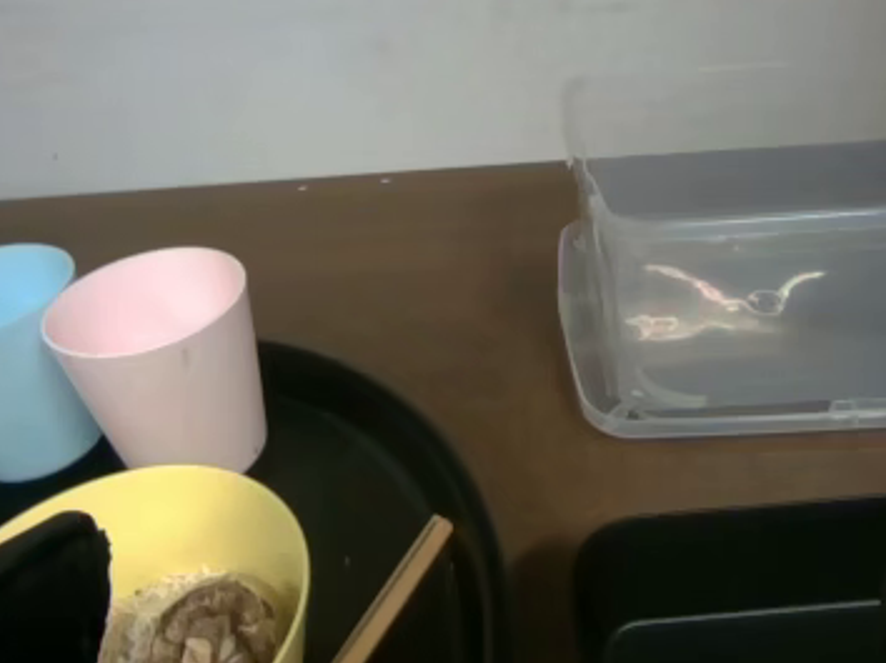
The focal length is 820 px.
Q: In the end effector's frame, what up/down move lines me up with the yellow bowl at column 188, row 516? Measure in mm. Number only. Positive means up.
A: -128
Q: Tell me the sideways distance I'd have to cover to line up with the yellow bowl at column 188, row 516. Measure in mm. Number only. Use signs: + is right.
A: -107
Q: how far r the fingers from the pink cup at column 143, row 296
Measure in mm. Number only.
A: 287
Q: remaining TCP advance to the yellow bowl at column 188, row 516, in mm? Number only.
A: 148
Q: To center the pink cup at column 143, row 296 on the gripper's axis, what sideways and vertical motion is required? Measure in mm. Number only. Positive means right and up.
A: [-148, -84]
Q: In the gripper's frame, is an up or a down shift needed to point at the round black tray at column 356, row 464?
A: down
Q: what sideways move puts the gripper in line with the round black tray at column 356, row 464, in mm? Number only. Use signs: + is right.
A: -57
